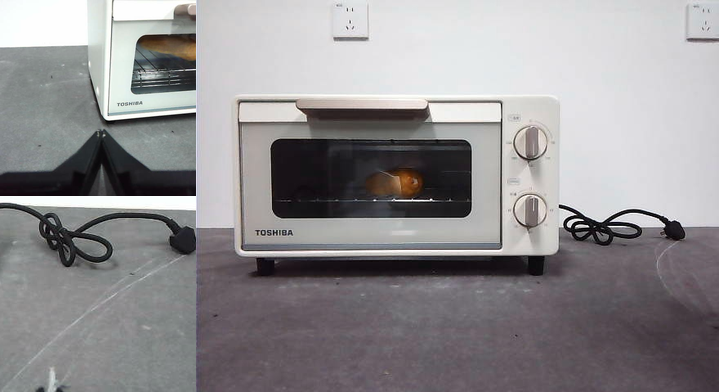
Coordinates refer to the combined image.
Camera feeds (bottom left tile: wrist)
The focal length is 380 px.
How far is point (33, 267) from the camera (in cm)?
50.3
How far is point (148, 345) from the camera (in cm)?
35.7
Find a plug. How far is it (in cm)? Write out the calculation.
Pixel: (182, 238)
Endpoints: (177, 232), (193, 251)
Size in the image = √((193 - 177)² + (251 - 232)²) = 25 px
Real size ≈ 3.4 cm
Distance = focal length · real size / size in the image = 380 · 3.4 / 25 = 51.7 cm
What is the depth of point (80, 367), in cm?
33.0
